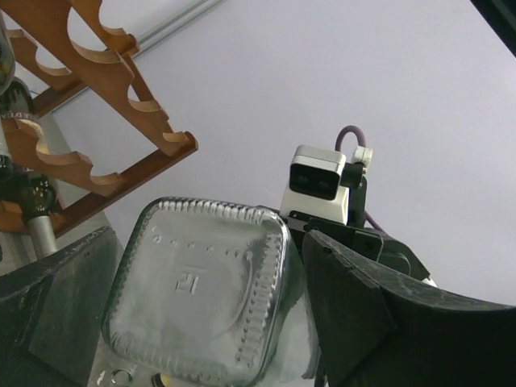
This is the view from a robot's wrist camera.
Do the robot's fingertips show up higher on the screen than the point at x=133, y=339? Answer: Yes.
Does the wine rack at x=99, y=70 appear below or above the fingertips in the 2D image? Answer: The wine rack at x=99, y=70 appears above the fingertips in the 2D image.
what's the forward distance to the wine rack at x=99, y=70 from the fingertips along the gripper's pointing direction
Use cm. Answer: About 18.4 centimeters along the axis.
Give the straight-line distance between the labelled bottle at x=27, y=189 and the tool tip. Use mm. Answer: I estimate 385 millimeters.
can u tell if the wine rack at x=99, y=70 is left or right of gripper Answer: It's left for the wine rack at x=99, y=70.
